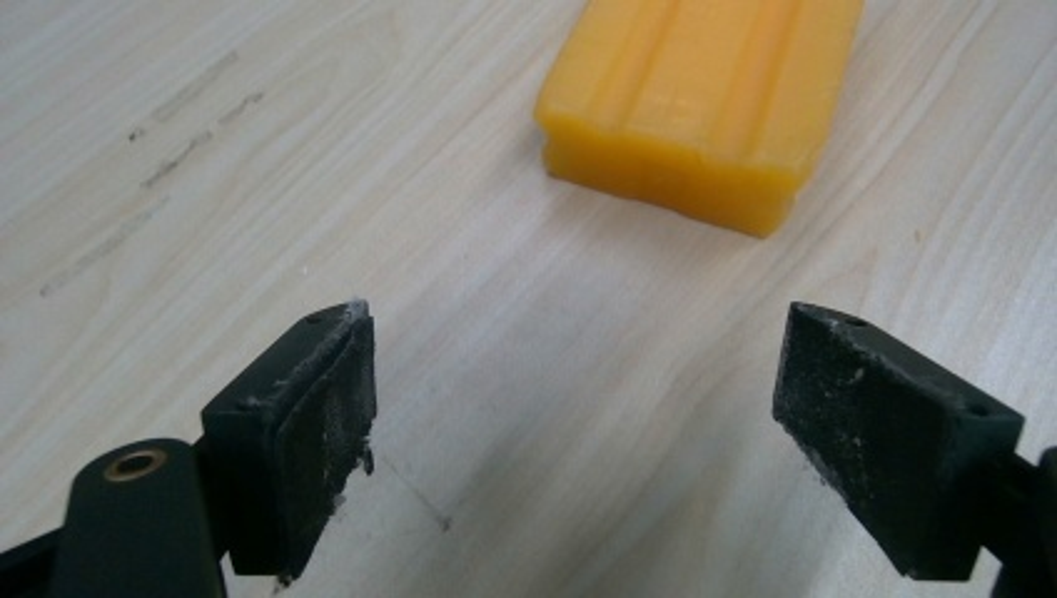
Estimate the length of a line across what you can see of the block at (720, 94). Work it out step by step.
Physical span ≈ 6.9 cm
Endpoints: (562, 52), (832, 125)
Span in the image = √((832 − 562)² + (125 − 52)²) = 280 px
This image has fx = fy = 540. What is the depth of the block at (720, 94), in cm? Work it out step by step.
Distance from the camera = focal length × physical span / span in the image = 540 × 6.9 / 280 = 13.3 cm
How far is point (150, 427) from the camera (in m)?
0.150
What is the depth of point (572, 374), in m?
0.142
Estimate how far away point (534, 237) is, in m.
0.160
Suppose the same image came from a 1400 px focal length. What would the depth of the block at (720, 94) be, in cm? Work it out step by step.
Distance from the camera = focal length × physical span / span in the image = 1400 × 6.9 / 280 = 34.5 cm
